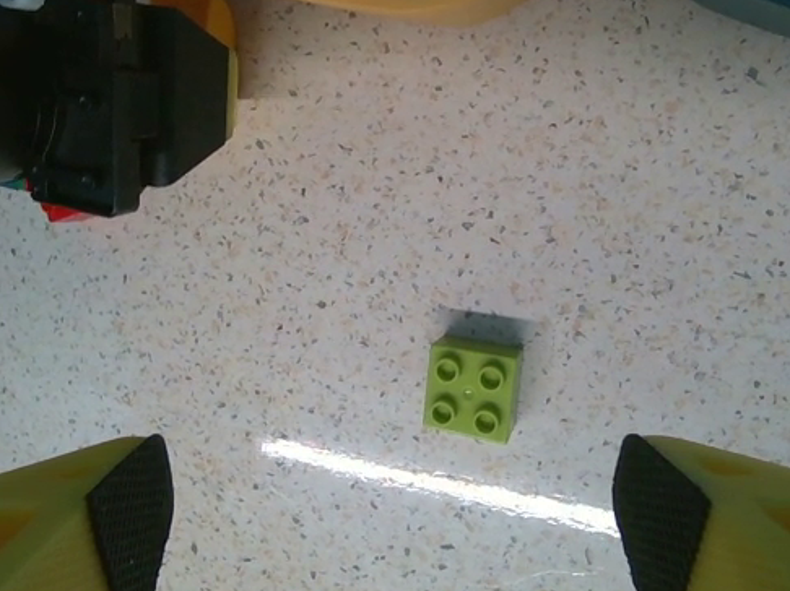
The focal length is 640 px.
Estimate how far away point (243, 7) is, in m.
0.28
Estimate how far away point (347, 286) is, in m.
0.27
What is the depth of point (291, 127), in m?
0.27
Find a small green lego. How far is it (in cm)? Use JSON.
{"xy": [472, 375], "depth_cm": 23.0}
